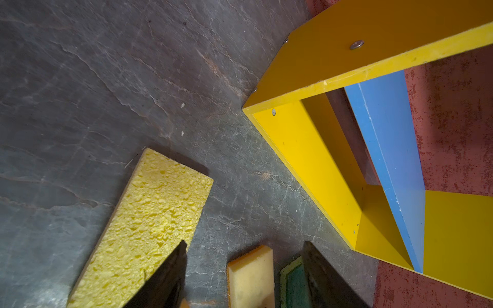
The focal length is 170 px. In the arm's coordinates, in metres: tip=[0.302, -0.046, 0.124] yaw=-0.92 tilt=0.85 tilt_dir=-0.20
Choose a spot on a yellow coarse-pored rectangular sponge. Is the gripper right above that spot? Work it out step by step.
Yellow coarse-pored rectangular sponge: at (156, 214)
Spot straight below the gripper: (175, 213)
Offset right in the picture: about -0.017 m
Offset up in the picture: about 0.002 m
Picture right, in the arm's axes = (cos(yaw), sin(yaw)) = (cos(-0.92), sin(-0.92)) = (0.606, -0.796)
Picture up, in the arm's axes = (-sin(yaw), cos(yaw)) = (0.796, 0.606)
Move = offset right * picture right + offset up * picture up = -0.017 * (0.606, -0.796) + 0.002 * (0.796, 0.606) = (-0.009, 0.015) m
Goal = tip + move = (0.302, -0.046) + (-0.009, 0.015) = (0.293, -0.031) m
Distance to move = sqrt((-0.009)^2 + 0.015^2) = 0.017 m
Lined up (within 0.02 m)? 0.017 < 0.02, so yes
